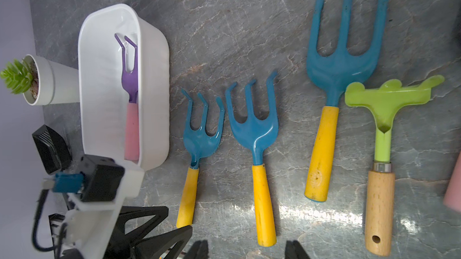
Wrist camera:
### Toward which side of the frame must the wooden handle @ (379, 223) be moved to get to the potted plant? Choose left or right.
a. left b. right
a. left

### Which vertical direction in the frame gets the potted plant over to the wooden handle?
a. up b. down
b. down

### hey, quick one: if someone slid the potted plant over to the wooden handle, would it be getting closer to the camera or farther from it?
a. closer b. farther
a. closer

